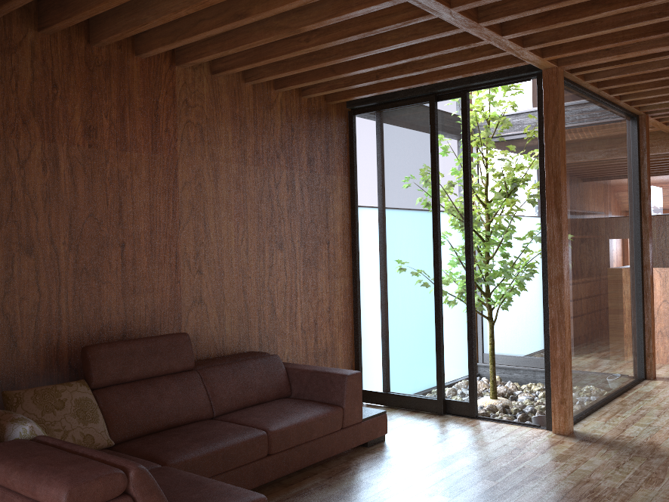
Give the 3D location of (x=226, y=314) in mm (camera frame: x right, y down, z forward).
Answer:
(-679, 395, 4189)

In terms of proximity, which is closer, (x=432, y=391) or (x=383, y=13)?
(x=383, y=13)

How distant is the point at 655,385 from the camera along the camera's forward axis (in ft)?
18.3

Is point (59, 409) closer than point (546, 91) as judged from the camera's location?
Yes

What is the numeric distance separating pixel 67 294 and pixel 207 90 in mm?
1522

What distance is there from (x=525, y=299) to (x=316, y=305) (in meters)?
2.60

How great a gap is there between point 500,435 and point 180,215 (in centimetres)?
240

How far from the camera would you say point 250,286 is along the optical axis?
436cm

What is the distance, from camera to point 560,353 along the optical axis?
4200mm

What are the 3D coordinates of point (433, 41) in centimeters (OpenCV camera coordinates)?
(56, -119, 380)

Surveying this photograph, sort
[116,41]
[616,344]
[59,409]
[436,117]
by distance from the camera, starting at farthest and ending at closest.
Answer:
[616,344]
[436,117]
[116,41]
[59,409]

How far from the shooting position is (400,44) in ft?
11.9

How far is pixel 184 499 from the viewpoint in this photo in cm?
238

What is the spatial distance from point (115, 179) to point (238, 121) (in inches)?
40.0

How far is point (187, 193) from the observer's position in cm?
397

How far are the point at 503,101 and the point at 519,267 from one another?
1406 mm

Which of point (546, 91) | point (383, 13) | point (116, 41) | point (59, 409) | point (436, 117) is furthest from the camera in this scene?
point (436, 117)

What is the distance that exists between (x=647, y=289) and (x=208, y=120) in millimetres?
4059

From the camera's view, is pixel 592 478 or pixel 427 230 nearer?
pixel 592 478

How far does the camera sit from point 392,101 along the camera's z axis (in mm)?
5015

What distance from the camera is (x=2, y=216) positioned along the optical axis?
311 cm

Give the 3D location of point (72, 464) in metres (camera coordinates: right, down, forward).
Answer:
(-0.79, 0.65, 2.02)

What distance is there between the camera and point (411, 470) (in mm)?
3596
